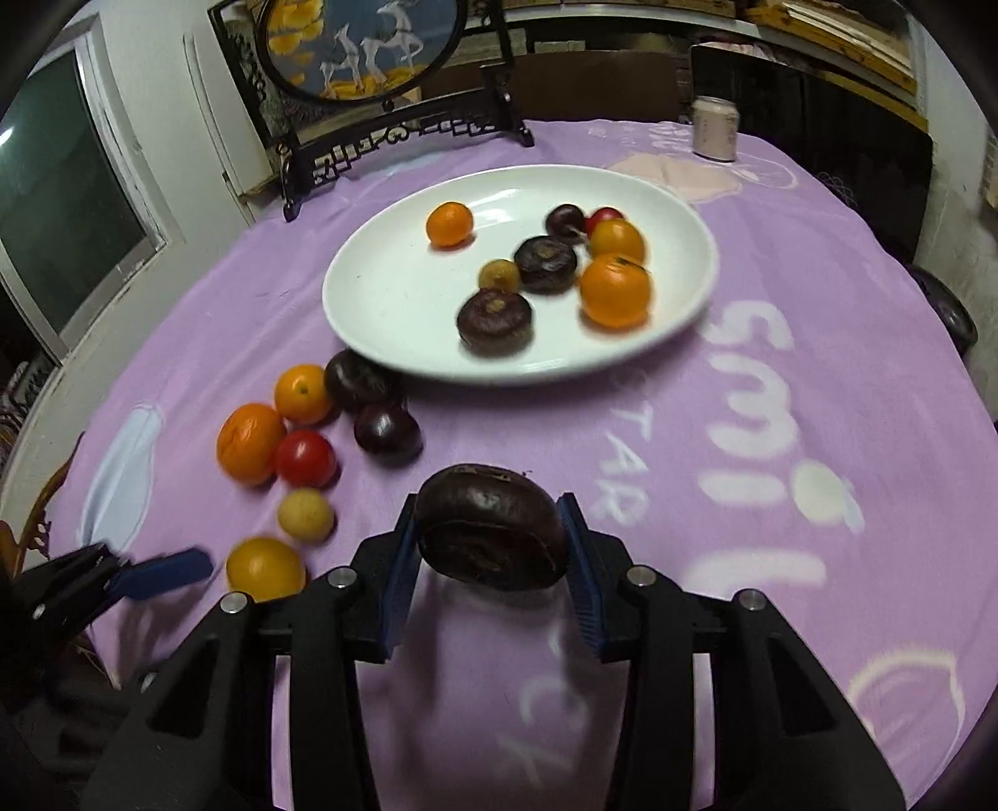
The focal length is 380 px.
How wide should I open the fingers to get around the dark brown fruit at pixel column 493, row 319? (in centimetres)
Around 3.8 centimetres.
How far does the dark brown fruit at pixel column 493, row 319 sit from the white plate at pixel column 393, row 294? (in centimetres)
Around 10.0 centimetres.
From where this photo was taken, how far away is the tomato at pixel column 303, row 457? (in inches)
Around 6.2 inches.
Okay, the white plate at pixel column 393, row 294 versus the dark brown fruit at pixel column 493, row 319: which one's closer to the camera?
The dark brown fruit.
